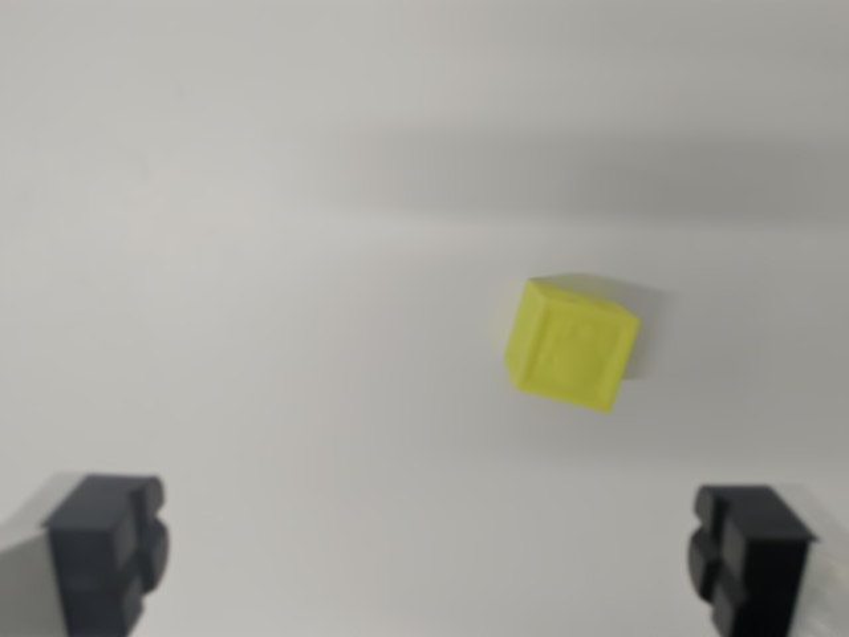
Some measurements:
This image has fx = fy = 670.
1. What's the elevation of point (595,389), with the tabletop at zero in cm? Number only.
5
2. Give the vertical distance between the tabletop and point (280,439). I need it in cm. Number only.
0
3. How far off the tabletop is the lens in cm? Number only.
40
